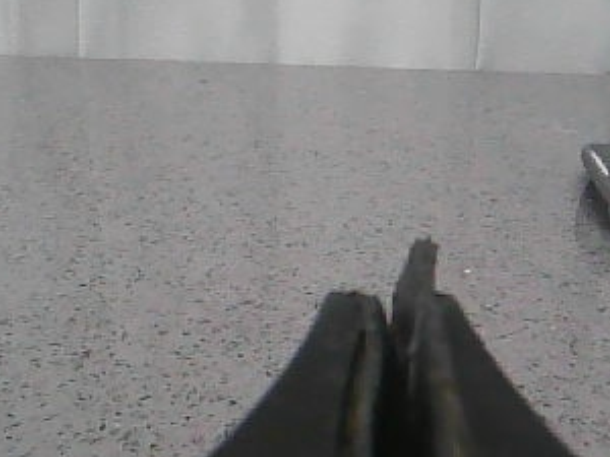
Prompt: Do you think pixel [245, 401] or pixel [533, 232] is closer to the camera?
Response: pixel [245, 401]

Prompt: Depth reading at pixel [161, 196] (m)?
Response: roughly 0.514 m

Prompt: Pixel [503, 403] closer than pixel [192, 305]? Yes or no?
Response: yes

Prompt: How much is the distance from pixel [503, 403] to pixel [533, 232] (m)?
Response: roughly 0.381 m

